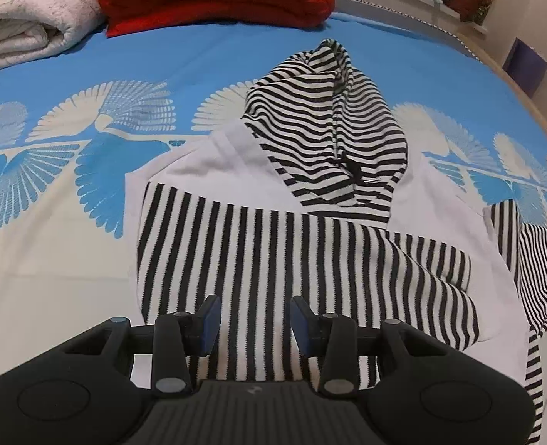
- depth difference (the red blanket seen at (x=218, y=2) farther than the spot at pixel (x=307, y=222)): 218 mm
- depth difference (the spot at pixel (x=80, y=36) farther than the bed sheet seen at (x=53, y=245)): 223 mm
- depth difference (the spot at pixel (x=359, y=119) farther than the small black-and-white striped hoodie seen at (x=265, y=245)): 114 mm
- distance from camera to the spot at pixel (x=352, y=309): 255 mm
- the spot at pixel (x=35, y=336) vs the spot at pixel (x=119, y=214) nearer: The spot at pixel (x=35, y=336)
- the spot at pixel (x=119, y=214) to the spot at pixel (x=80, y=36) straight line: 581 mm
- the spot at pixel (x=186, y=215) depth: 276 mm
